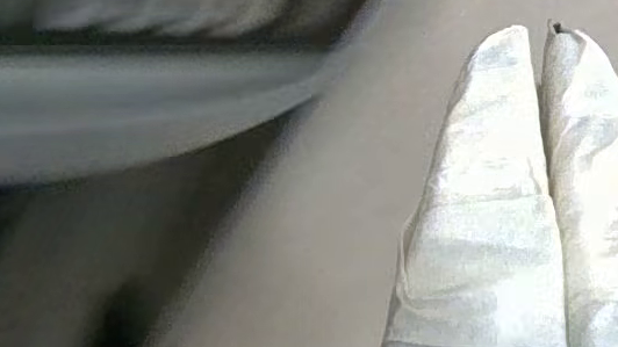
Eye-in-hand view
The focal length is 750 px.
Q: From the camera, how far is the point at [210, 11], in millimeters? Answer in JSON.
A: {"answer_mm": 274}
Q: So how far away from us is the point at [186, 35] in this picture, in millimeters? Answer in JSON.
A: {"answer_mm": 278}
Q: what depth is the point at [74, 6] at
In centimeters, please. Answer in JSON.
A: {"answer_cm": 24.9}
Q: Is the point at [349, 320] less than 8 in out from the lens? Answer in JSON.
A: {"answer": false}
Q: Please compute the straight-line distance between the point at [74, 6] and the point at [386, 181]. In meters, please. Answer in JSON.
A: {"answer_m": 0.158}
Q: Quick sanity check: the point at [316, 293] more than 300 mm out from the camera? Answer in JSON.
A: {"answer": true}
